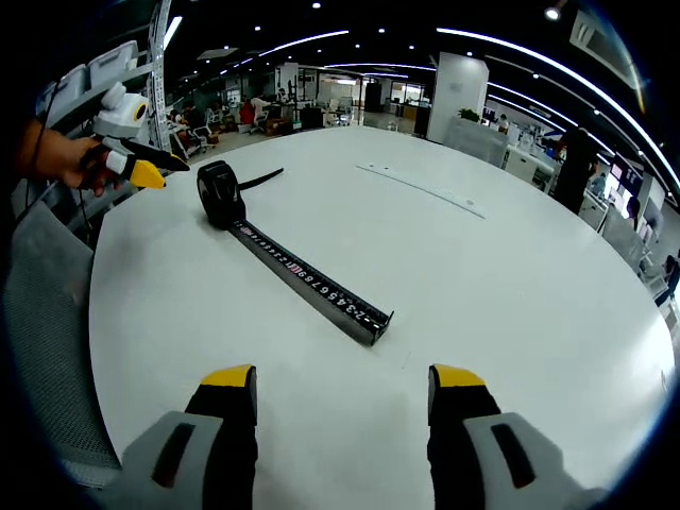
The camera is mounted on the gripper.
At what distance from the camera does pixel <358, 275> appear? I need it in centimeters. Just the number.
22.5
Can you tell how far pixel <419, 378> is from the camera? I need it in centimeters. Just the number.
14.8
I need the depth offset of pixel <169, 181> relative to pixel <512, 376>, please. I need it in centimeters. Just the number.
29.9
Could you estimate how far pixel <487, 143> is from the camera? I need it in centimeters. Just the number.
110.2
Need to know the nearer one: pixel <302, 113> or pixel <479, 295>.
pixel <479, 295>
